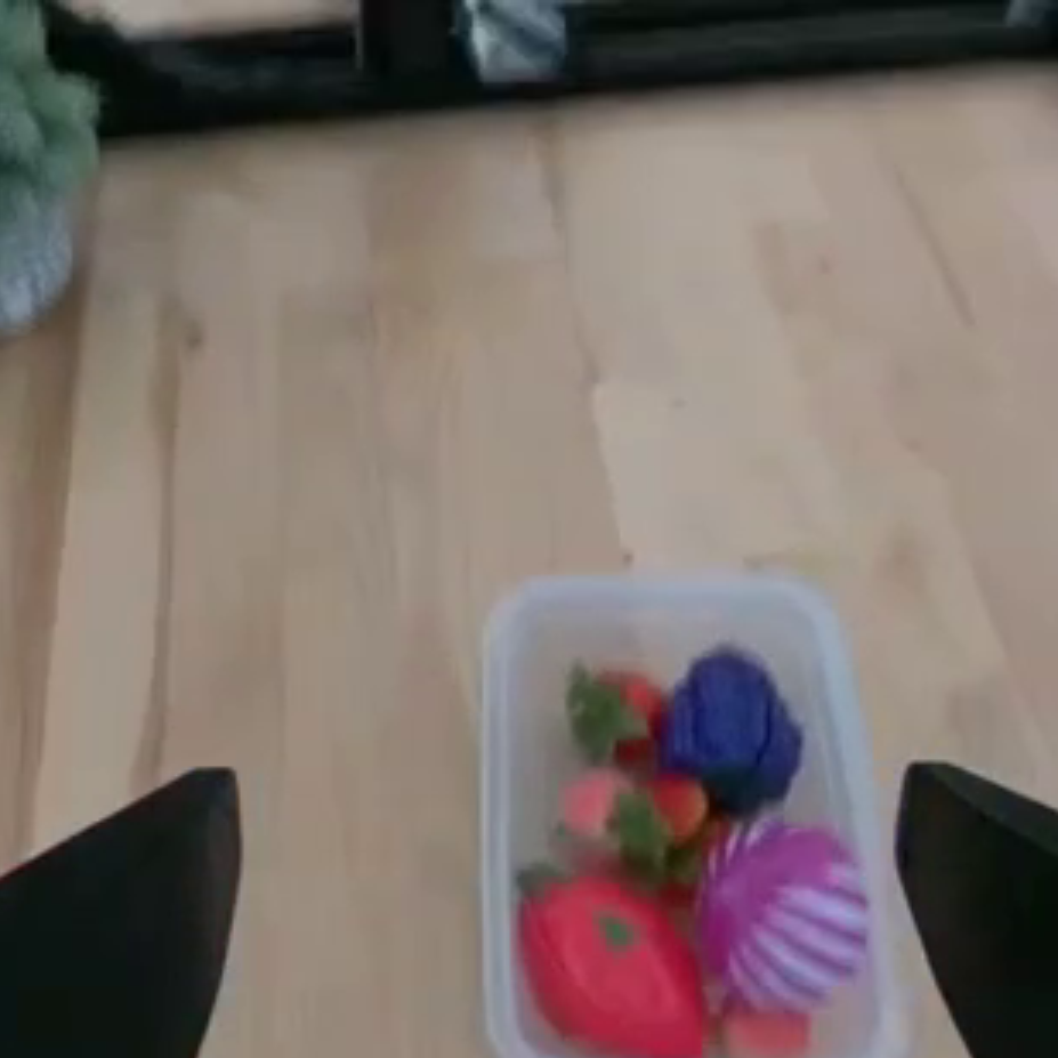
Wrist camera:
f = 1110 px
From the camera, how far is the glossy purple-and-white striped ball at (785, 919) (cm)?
31.3cm
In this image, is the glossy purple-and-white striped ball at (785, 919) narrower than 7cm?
Yep
